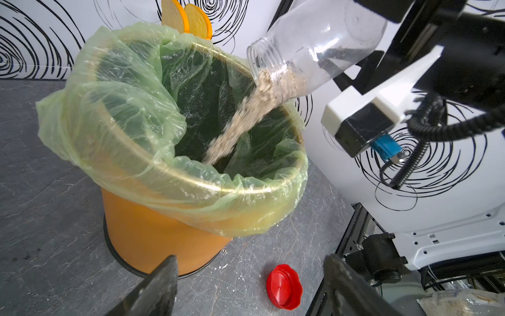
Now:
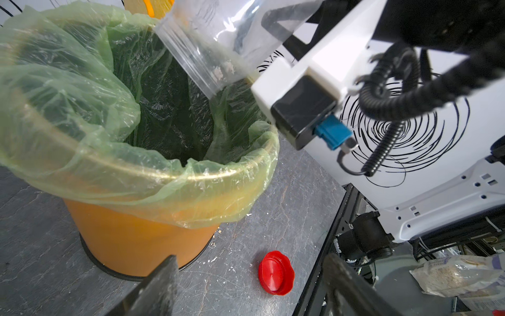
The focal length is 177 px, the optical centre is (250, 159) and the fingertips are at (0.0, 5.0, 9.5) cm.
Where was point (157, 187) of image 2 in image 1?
[212, 199]
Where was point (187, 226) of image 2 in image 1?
[223, 235]
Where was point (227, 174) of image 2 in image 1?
[268, 190]
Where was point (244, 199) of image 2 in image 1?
[275, 214]
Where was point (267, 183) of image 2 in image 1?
[297, 201]
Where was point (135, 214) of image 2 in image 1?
[178, 219]
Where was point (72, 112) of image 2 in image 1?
[148, 127]
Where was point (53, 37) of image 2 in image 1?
[123, 55]
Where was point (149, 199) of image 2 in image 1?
[203, 209]
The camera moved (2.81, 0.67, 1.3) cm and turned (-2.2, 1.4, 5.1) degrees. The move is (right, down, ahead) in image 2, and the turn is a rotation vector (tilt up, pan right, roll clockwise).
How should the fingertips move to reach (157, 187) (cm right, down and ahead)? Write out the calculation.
Same point in image 1: (212, 199)
Lens distortion: small
With the camera's turn undone = (212, 199) rotated by (2.2, -1.4, -5.1) degrees = (211, 196)
Disparity in x = 211 - 157 = 54 px
Pixels from centre = 211 - 250 = -39 px
Depth = (focal length * move right - pixels from centre * move ahead) / disparity = (177 * 2.81 - (-39) * 1.3) / 54 = (497.37 - (-50.7)) / 54 = 548.07 / 54 = 10.1 cm
Right of the camera = (x - centre x) * depth / focal length = (157 - 250) * 10.1 / 177 = -5.3 cm
Down from the camera = (y - centre y) * depth / focal length = (187 - 159) * 10.1 / 177 = 1.6 cm
From the fingertips = (right, down, depth) - fingertips = (-5.3, 1.6, 10.1) - (0.0, 5.0, 9.5) = (-5.3, -3.4, 0.6) cm
Between the fingers? no
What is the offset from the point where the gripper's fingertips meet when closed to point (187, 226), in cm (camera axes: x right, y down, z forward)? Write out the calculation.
Same point in image 1: (223, 235)
Lens distortion: small
With the camera's turn undone = (223, 235) rotated by (2.2, -1.4, -5.1) degrees = (226, 230)
Disparity in x = 226 - 187 = 39 px
Pixels from centre = 226 - 250 = -24 px
Depth = (focal length * move right - pixels from centre * move ahead) / disparity = (177 * 2.81 - (-24) * 1.3) / 39 = (497.37 - (-31.2)) / 39 = 528.57 / 39 = 13.6 cm
Right of the camera ≈ -4.8 cm
Down from the camera ≈ 4.8 cm
From the fingertips = (right, down, depth) - fingertips = (-4.8, 4.8, 13.6) - (0.0, 5.0, 9.5) = (-4.8, -0.2, 4.1) cm
Between the fingers? no
